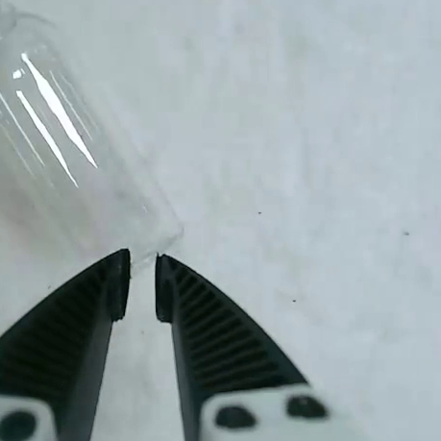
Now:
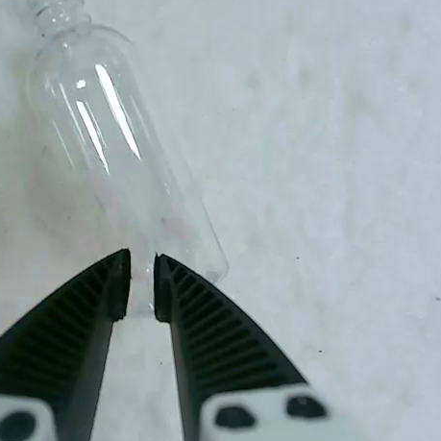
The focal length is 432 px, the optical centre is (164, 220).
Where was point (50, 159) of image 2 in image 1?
[1, 154]
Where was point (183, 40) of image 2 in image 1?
[110, 14]
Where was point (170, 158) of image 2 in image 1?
[115, 135]
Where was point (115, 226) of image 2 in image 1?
[74, 209]
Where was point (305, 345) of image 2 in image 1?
[274, 302]
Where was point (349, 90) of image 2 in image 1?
[286, 39]
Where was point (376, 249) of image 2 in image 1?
[334, 198]
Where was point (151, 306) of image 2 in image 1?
hidden
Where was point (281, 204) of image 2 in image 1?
[231, 166]
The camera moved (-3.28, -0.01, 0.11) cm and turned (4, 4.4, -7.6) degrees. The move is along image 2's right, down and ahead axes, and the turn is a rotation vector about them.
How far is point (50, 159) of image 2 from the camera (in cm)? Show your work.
Match in image 1: (1, 154)
Lens distortion: small
With the camera's turn undone = (1, 154) rotated by (-4, -4.4, 7.6) degrees = (-28, 159)
Shift in x = -28 - 50 = -78 px
Pixels from centre = -28 - 164 = -192 px
Depth = (focal length * move right - pixels from centre * move ahead) / shift = (432 * (-3.28) - (-192) * 0.11) / (-78) = (-1416.96 - (-21.12)) / (-78) = -1395.84 / (-78) = 17.9 cm
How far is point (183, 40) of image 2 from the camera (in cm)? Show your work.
Match in image 1: (110, 14)
Lens distortion: small
With the camera's turn undone = (110, 14) rotated by (-4, -4.4, 7.6) degrees = (104, 41)
Shift in x = 104 - 183 = -79 px
Pixels from centre = 104 - 164 = -60 px
Depth = (focal length * move right - pixels from centre * move ahead) / shift = (432 * (-3.28) - (-60) * 0.11) / (-79) = (-1416.96 - (-6.6)) / (-79) = -1410.36 / (-79) = 17.9 cm
